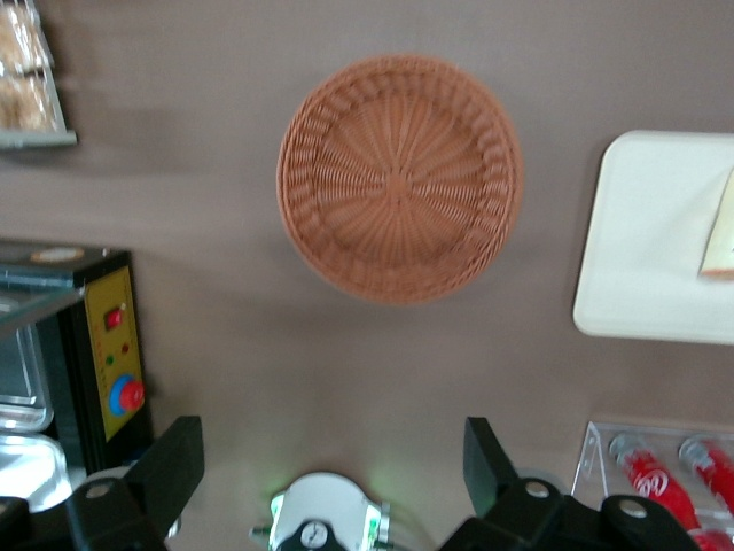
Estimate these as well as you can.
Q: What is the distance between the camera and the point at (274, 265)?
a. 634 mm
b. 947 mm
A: a
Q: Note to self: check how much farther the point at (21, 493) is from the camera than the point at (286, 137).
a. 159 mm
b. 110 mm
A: a
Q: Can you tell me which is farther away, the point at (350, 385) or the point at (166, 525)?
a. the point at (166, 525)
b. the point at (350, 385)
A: b
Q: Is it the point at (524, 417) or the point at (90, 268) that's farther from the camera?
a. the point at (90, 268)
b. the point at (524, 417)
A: b
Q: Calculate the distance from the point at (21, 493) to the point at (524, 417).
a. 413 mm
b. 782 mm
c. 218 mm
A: b
